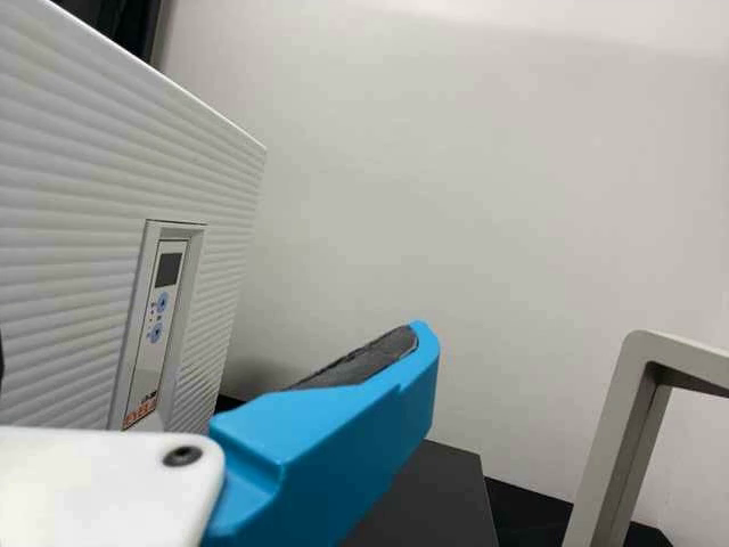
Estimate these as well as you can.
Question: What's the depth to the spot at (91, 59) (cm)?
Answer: 22.4 cm

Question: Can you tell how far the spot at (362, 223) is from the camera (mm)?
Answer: 1078 mm

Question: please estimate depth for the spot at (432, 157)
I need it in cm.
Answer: 104.1 cm

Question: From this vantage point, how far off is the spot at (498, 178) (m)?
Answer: 1.018 m

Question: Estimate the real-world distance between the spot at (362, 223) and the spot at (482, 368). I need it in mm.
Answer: 386 mm

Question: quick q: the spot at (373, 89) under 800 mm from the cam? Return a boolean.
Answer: False

